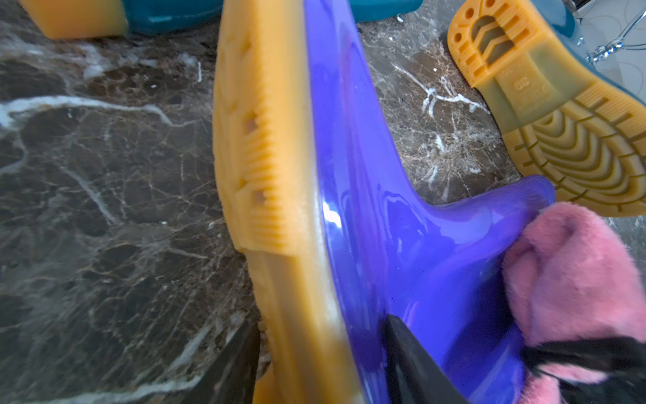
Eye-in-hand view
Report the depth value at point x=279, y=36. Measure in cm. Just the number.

5.7

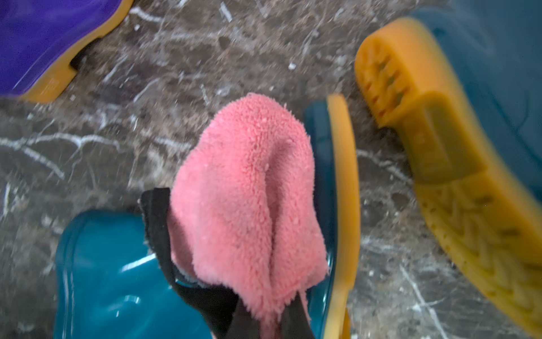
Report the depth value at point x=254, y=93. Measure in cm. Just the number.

21.2

